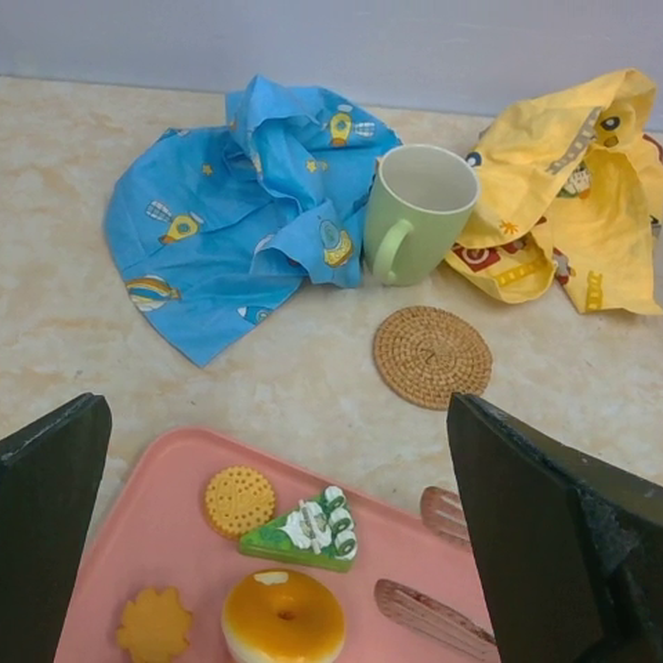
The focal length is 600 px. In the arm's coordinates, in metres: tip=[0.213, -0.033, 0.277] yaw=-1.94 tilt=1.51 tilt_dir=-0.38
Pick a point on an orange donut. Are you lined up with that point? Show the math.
Orange donut: at (285, 625)
Spot straight below the gripper: (236, 608)
Error right in the image ~ 0.026 m
Error up in the image ~ -0.009 m
Image right, in the arm's axes = (cos(yaw), sin(yaw)) = (cos(-1.94), sin(-1.94)) = (-0.361, -0.933)
Image up, in the arm's axes = (-sin(yaw), cos(yaw)) = (0.933, -0.361)
Move = error right * image right + error up * image up = 0.026 * (-0.361, -0.933) + (-0.009) * (0.933, -0.361) = (-0.018, -0.021) m
Target = tip + move = (0.213, -0.033) + (-0.018, -0.021) = (0.195, -0.054) m
Distance to move = sqrt((-0.018)**2 + (-0.021)**2) = 0.028 m
Lined up (within 0.02 m)? 0.028 >= 0.02, so no
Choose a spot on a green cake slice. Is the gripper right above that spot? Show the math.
Green cake slice: at (308, 537)
Spot straight below the gripper: (236, 608)
Error right in the image ~ 0.042 m
Error up in the image ~ 0.041 m
Image right, in the arm's axes = (cos(yaw), sin(yaw)) = (cos(-1.94), sin(-1.94)) = (-0.361, -0.933)
Image up, in the arm's axes = (-sin(yaw), cos(yaw)) = (0.933, -0.361)
Move = error right * image right + error up * image up = 0.042 * (-0.361, -0.933) + 0.041 * (0.933, -0.361) = (0.023, -0.054) m
Target = tip + move = (0.213, -0.033) + (0.023, -0.054) = (0.236, -0.087) m
Distance to move = sqrt(0.023**2 + (-0.054)**2) = 0.059 m
Lined up (within 0.02 m)? 0.059 >= 0.02, so no
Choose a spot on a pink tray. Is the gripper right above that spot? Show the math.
Pink tray: at (134, 560)
Spot straight below the gripper: (236, 608)
Error right in the image ~ -0.064 m
Error up in the image ~ 0.034 m
Image right, in the arm's axes = (cos(yaw), sin(yaw)) = (cos(-1.94), sin(-1.94)) = (-0.361, -0.933)
Image up, in the arm's axes = (-sin(yaw), cos(yaw)) = (0.933, -0.361)
Move = error right * image right + error up * image up = -0.064 * (-0.361, -0.933) + 0.034 * (0.933, -0.361) = (0.055, 0.047) m
Target = tip + move = (0.213, -0.033) + (0.055, 0.047) = (0.268, 0.014) m
Distance to move = sqrt(0.055**2 + 0.047**2) = 0.072 m
Lined up (within 0.02 m)? 0.072 >= 0.02, so no
